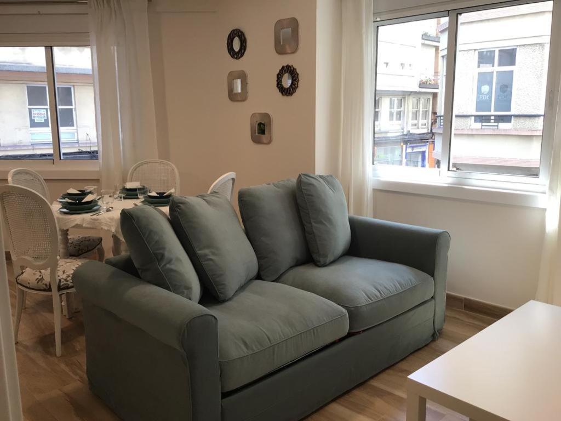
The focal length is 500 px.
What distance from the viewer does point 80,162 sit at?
4949mm

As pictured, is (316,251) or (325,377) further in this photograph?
(316,251)

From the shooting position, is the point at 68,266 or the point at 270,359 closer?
the point at 270,359

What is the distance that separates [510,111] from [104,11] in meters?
3.42

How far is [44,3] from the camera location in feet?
14.9

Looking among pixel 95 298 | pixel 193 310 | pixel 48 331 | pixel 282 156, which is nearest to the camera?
pixel 193 310

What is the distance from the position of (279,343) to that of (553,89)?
2.27m

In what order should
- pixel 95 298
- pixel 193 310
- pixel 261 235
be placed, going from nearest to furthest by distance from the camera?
pixel 193 310 → pixel 95 298 → pixel 261 235

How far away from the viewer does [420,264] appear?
2900 millimetres

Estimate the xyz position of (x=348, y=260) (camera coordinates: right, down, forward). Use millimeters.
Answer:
(406, 299, 2988)

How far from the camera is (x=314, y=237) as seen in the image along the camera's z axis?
2.87 meters

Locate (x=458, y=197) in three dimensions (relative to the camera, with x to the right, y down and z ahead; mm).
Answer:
(1215, -88, 3418)

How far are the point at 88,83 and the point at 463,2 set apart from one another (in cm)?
345

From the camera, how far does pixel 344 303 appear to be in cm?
243

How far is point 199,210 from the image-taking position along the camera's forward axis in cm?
238

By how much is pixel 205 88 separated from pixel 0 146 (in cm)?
212

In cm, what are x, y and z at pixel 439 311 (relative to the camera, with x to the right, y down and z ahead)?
(95, 60, 299)

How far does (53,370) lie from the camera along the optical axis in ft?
8.92

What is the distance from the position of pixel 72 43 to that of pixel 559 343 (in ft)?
14.9

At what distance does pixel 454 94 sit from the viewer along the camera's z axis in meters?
3.47

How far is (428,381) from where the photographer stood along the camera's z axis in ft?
5.72

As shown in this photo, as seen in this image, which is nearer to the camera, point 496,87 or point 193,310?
point 193,310

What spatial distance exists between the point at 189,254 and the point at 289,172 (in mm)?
1901
